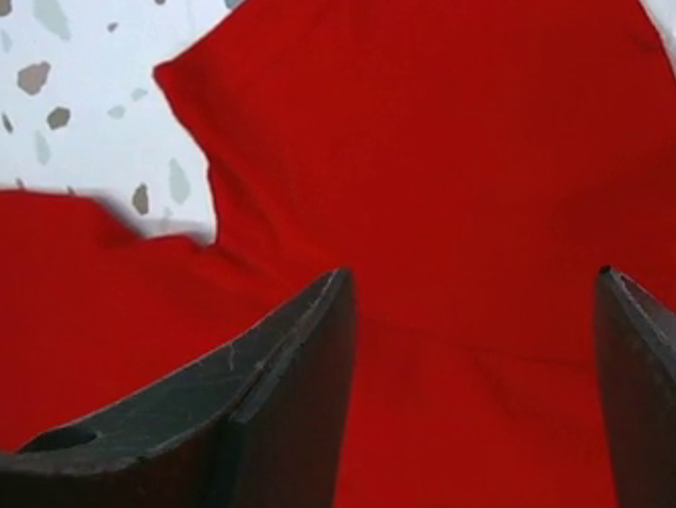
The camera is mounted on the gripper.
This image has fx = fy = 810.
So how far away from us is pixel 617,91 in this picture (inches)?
8.7 inches

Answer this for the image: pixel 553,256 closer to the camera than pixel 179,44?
yes

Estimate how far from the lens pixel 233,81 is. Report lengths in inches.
11.5 inches

